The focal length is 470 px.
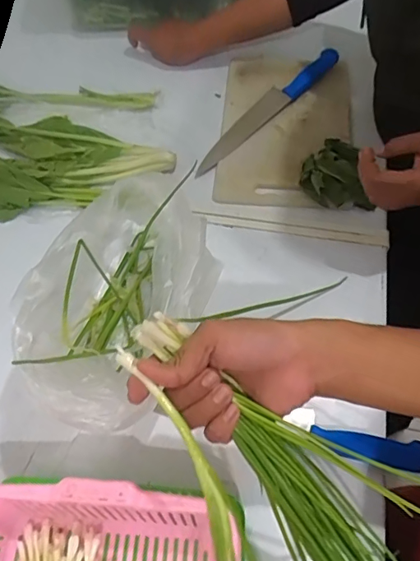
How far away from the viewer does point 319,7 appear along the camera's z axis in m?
0.774

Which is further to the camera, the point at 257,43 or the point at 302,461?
the point at 257,43

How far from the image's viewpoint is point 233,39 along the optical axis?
0.785m

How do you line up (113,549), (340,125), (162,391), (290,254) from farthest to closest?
1. (340,125)
2. (290,254)
3. (113,549)
4. (162,391)

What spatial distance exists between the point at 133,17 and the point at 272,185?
46.5 centimetres

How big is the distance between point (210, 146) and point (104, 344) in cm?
35.7

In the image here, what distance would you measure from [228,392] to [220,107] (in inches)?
22.02

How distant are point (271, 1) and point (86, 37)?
36.0cm

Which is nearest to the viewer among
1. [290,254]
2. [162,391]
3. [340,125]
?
[162,391]

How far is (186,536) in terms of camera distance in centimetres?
46.4

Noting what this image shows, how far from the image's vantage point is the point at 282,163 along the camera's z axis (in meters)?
0.698

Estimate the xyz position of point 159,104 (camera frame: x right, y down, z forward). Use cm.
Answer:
(-8.2, -28.7, 76.2)

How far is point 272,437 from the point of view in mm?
351

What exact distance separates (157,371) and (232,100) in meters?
0.562

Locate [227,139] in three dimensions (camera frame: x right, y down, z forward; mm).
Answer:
(27, -223, 740)

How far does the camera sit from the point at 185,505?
402 millimetres

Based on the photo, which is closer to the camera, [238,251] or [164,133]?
[238,251]

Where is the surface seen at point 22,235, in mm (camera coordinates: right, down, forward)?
(-263, -63, 661)

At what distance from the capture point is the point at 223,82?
30.73 inches

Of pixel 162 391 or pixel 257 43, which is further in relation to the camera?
pixel 257 43

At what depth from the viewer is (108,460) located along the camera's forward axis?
513 mm

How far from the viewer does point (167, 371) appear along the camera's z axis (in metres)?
0.335

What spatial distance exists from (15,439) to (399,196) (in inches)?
19.64
